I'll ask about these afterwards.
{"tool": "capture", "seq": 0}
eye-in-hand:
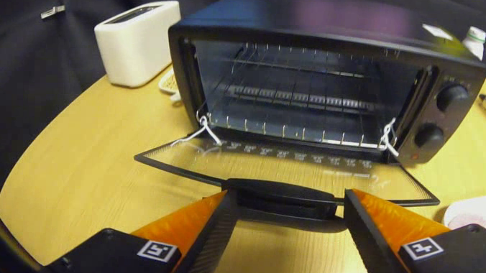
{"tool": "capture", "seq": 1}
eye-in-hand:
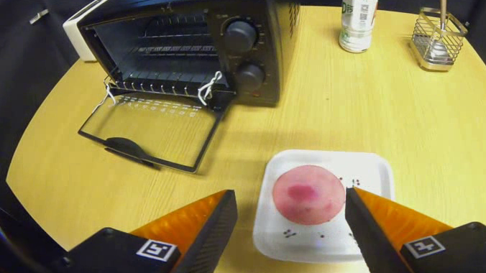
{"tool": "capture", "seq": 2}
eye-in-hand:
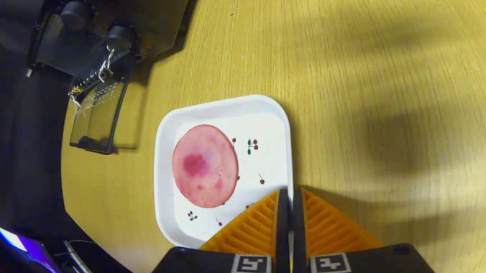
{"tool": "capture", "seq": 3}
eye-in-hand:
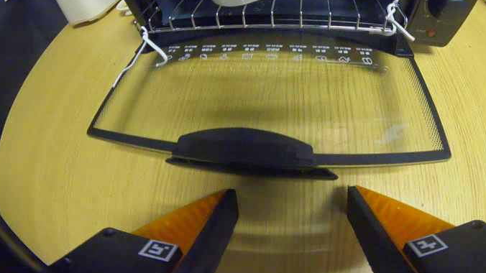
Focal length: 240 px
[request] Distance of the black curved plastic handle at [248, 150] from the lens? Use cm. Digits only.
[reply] 13.5
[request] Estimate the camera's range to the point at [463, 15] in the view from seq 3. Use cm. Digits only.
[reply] 10.8
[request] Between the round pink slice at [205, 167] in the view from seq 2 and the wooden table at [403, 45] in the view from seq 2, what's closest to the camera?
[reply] wooden table
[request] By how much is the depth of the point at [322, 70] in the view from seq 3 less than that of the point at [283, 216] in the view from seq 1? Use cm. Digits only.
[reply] 5.7
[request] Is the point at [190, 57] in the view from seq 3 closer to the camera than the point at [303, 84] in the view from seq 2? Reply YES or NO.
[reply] NO
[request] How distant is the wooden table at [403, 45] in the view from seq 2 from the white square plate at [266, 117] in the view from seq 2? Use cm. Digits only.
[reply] 12.4
